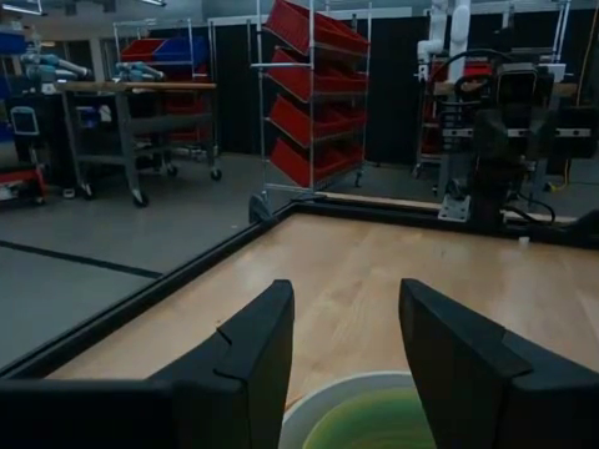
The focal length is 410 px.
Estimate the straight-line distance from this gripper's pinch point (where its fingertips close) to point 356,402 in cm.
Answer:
15.4

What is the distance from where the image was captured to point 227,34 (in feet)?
15.144

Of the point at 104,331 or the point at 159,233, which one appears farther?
the point at 159,233

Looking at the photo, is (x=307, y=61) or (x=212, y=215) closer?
(x=307, y=61)

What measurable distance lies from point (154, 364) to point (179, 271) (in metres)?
0.176

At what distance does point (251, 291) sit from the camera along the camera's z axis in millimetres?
519

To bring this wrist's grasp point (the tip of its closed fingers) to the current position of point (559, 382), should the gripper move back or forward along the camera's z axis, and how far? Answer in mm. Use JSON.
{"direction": "back", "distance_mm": 54}

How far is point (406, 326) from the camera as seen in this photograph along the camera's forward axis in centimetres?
9.9

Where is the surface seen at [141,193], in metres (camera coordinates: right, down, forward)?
(-1.308, -0.254, 3.407)

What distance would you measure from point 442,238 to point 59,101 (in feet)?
11.648

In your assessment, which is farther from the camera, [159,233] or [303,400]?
[159,233]

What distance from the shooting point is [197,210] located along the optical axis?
10.731 feet

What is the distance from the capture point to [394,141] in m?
3.981

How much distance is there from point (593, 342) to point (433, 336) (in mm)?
431

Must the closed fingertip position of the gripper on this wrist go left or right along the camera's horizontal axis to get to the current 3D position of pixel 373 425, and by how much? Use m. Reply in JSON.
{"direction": "right", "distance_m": 0.029}

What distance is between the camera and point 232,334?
72mm

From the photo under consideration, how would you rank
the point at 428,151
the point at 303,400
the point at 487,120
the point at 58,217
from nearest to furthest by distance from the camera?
the point at 303,400, the point at 487,120, the point at 58,217, the point at 428,151

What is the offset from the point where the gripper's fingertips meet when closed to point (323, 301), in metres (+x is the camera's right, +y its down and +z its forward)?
(0.016, 0.073, 0.382)

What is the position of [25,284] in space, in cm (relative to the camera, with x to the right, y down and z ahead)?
(-139.7, 31.0, 209.8)

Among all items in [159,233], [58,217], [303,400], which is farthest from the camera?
[58,217]

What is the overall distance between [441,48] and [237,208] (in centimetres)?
187.4

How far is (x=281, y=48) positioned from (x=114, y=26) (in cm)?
313.2

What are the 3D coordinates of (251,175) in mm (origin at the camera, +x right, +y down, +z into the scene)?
(-515, -533, 4414)

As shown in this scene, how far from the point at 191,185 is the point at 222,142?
1196mm

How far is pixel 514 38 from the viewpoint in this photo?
372.3 centimetres

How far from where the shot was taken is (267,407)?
71 mm

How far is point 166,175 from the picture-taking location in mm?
4453
